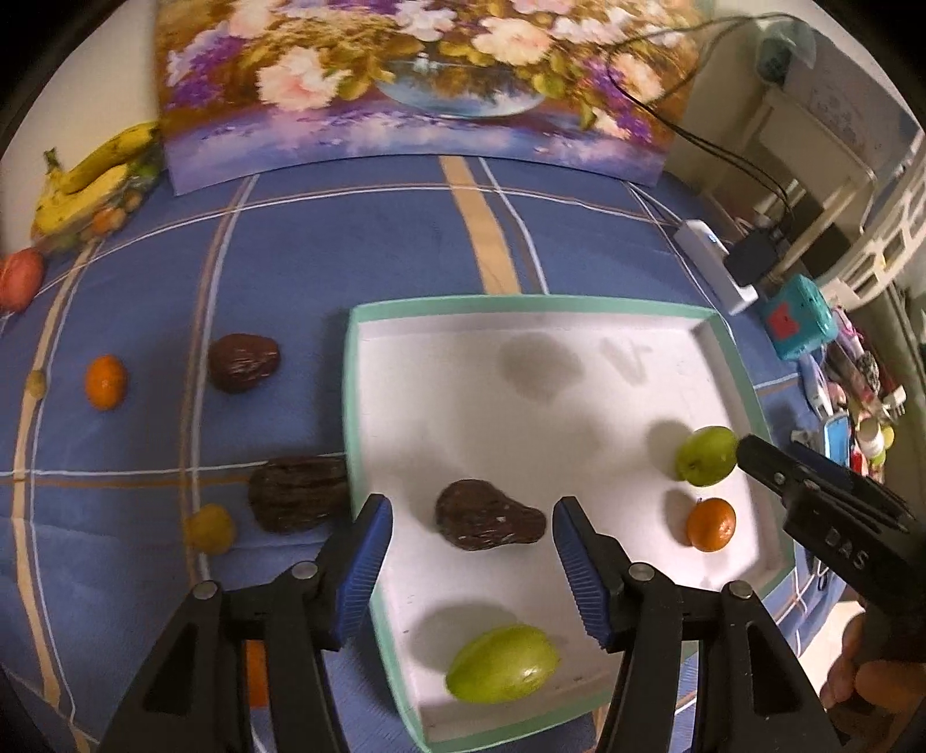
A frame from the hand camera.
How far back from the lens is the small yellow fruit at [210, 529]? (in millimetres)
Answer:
130
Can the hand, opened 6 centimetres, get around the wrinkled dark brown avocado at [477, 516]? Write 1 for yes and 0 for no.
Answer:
1
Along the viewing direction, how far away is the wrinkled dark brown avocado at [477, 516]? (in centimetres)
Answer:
14.6
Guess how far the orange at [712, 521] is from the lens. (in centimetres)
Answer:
17.1
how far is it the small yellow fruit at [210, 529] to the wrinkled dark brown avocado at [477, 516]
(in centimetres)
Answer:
13.0
